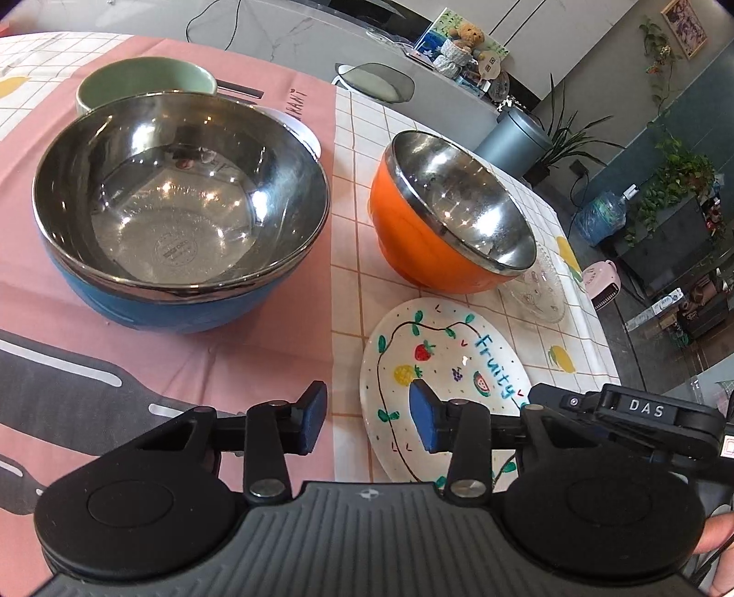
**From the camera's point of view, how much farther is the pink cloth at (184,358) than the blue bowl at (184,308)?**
0.055 metres.

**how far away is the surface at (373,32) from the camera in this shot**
1.163 metres.

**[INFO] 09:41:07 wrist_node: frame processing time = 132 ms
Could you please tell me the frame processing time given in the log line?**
The frame processing time is 132 ms.

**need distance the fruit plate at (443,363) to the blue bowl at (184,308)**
0.183 metres.

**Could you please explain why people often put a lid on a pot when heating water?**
A lid keeps the heat in, so the water boils sooner.

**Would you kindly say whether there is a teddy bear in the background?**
Yes, there is.

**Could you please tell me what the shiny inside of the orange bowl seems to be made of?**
Shiny metal, probably steel

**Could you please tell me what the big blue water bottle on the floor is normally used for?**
Storing and dispensing drinking water

